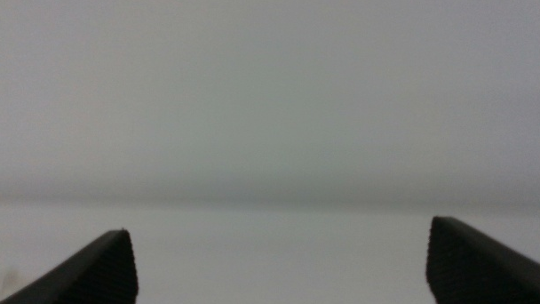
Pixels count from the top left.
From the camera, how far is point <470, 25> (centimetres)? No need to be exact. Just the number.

60

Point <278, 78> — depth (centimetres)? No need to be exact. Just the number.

61

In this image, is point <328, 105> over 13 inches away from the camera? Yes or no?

yes

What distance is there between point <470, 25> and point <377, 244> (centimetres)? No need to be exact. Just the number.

35

